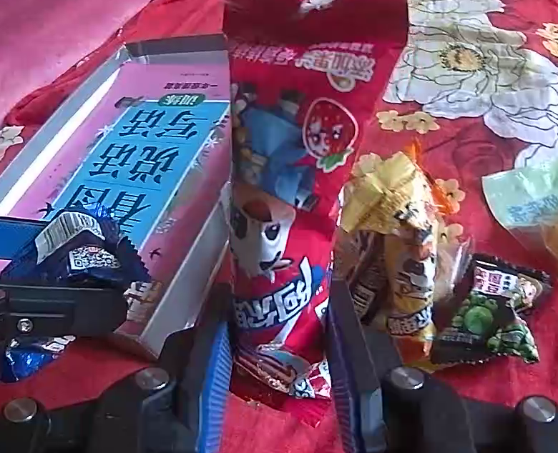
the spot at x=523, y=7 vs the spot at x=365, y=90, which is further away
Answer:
the spot at x=523, y=7
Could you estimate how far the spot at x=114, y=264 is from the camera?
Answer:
14.3cm
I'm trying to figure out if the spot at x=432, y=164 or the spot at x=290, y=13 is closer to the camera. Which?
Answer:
the spot at x=290, y=13
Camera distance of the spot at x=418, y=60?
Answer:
34.7cm
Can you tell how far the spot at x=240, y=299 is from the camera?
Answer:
9.7cm
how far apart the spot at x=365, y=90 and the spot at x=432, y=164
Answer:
20.9cm
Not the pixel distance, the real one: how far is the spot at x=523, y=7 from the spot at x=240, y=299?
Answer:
46.7cm
